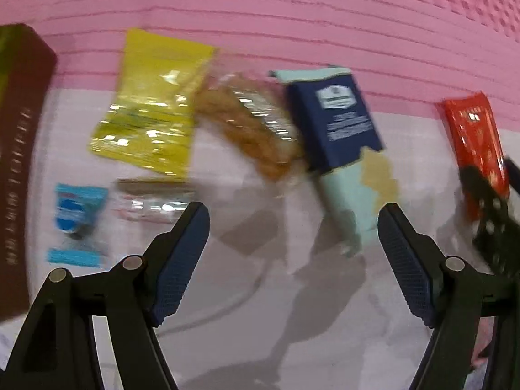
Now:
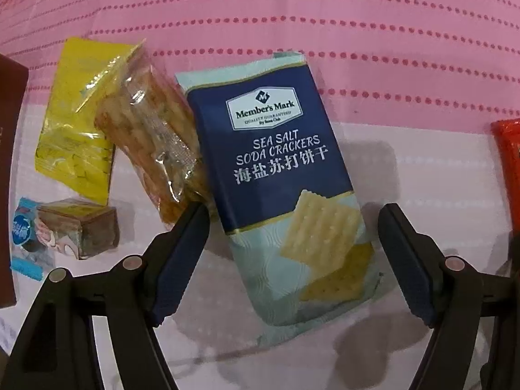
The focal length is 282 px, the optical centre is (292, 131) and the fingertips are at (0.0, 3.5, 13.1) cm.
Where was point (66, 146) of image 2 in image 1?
[140, 126]
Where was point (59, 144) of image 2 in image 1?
[131, 124]
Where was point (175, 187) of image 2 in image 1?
[280, 150]
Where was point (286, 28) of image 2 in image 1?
[327, 49]
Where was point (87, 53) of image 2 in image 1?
[162, 46]
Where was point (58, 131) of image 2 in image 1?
[131, 113]
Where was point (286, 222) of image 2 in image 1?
[358, 165]
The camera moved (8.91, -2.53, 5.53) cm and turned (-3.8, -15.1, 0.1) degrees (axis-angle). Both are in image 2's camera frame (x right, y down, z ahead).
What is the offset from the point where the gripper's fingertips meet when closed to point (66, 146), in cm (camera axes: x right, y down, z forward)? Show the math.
In image 1: (140, 126)
Lens distortion: too large to triangulate
Depth: about 13.7 cm
Right of the camera: about -14.5 cm
Down from the camera: about 1.0 cm
From the fingertips = (right, down, depth) - fingertips = (-14.5, 1.0, 13.7) - (0.0, 3.5, 13.1) = (-14.5, -2.5, 0.6) cm
Is that point where the fingertips would close? no
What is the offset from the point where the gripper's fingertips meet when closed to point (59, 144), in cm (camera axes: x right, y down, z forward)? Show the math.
In image 1: (131, 124)
Lens distortion: too large to triangulate
Depth: about 13.6 cm
Right of the camera: about -15.1 cm
Down from the camera: about 0.8 cm
From the fingertips = (right, down, depth) - fingertips = (-15.1, 0.8, 13.6) - (0.0, 3.5, 13.1) = (-15.1, -2.7, 0.5) cm
Is that point where the fingertips would close? no
